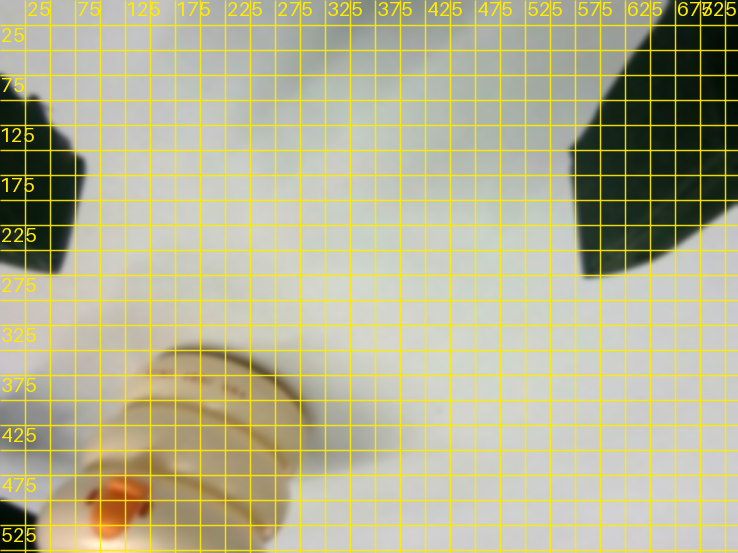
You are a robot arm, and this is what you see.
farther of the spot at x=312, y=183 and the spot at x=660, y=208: the spot at x=312, y=183
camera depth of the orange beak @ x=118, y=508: 19.1 cm
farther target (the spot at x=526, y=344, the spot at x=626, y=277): the spot at x=526, y=344
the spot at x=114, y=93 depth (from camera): 17.3 cm
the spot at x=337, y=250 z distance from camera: 19.9 cm
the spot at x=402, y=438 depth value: 28.1 cm
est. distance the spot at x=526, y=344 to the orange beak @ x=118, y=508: 17.5 cm
